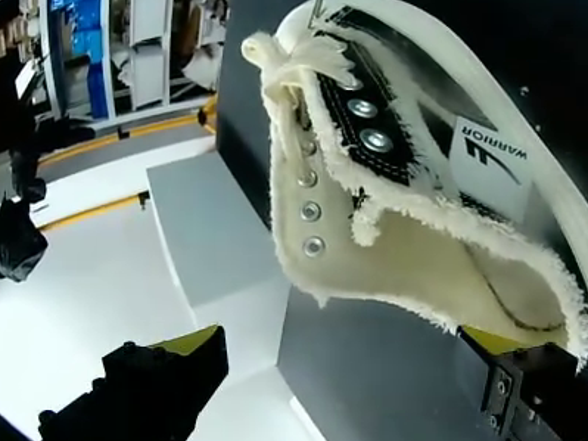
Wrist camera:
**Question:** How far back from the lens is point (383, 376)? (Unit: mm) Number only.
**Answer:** 283

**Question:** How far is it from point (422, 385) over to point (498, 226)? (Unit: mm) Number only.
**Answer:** 216

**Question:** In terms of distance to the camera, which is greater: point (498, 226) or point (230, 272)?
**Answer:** point (230, 272)

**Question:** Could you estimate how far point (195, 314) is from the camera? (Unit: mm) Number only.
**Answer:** 345

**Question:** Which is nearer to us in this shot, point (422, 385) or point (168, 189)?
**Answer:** point (422, 385)

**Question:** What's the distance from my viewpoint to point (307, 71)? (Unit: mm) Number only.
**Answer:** 115

